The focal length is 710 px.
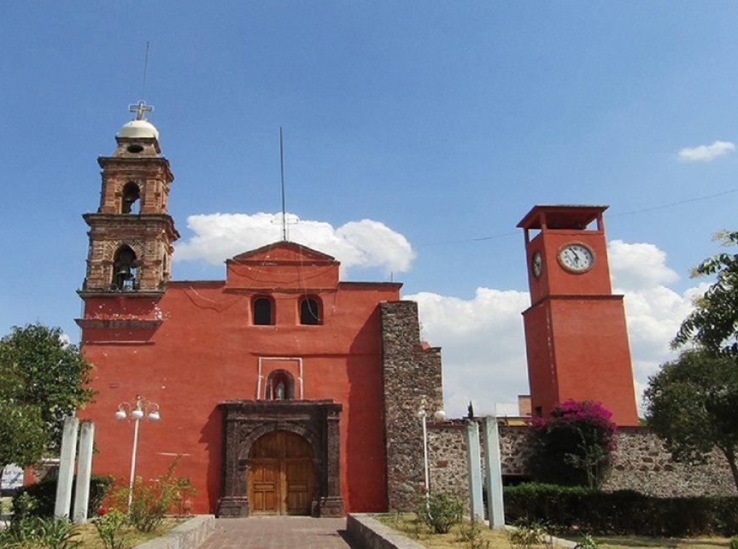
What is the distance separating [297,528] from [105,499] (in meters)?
6.09

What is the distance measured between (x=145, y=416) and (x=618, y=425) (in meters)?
14.2

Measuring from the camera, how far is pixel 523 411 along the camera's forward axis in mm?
47150

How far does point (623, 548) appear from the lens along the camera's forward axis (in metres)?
13.5

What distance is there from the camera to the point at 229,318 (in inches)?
867

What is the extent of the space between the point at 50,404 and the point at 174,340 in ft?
14.2

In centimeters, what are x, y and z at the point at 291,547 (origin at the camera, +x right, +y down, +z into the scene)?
(-136, 477, 1238)

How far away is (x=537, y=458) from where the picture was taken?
2132cm

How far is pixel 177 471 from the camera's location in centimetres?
2026

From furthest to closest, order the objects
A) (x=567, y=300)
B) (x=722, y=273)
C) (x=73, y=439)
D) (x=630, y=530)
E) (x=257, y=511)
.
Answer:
1. (x=567, y=300)
2. (x=257, y=511)
3. (x=630, y=530)
4. (x=73, y=439)
5. (x=722, y=273)

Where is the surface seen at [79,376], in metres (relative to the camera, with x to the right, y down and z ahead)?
(-7.94, 2.79, 19.06)

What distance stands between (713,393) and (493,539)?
938 cm

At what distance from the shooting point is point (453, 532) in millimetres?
12143

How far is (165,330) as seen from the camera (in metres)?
21.6

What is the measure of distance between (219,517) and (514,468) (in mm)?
8679

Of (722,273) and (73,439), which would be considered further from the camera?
(73,439)

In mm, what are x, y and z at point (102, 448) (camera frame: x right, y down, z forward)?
(-7701, 5030, 20128)

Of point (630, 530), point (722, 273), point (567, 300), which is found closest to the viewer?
point (722, 273)

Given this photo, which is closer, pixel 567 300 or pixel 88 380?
pixel 88 380

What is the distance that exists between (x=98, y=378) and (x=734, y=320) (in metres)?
17.4

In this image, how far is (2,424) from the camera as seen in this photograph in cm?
1389

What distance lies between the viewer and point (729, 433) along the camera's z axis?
42.0 ft

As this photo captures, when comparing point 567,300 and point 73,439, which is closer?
point 73,439
